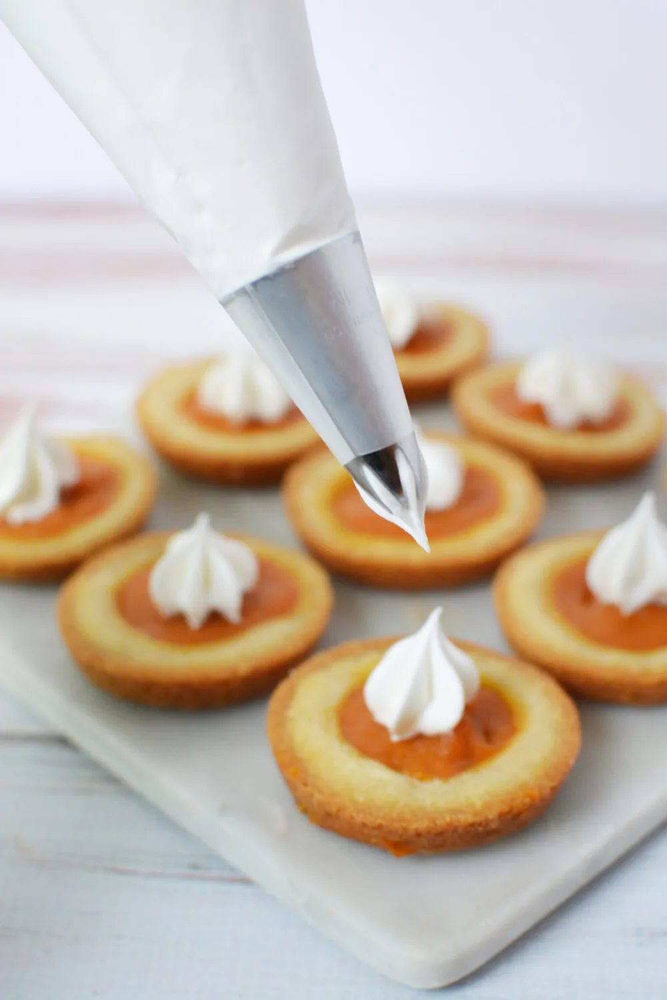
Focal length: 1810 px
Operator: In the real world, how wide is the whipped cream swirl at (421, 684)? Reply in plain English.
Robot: About 0.024 meters.
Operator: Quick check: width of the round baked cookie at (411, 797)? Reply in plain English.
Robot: Looks like 0.064 meters.
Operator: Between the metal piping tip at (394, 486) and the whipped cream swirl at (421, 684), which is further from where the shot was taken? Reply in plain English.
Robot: The whipped cream swirl, it's more distant.
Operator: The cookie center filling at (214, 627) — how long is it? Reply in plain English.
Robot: close to 0.043 meters
